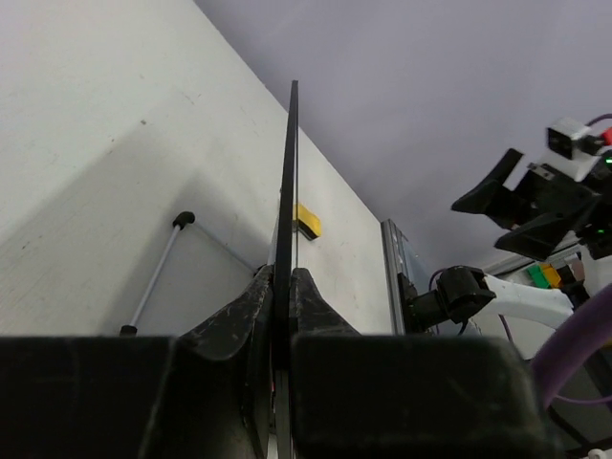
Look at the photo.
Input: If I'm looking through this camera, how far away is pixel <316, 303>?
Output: 10.2 cm.
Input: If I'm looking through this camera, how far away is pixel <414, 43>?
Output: 71.0 cm.
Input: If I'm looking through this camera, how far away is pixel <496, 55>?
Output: 70.8 cm.
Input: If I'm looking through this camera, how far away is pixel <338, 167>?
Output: 86.8 cm.
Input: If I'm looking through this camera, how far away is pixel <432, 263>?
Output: 101.7 cm.
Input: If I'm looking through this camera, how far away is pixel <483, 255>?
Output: 98.8 cm.
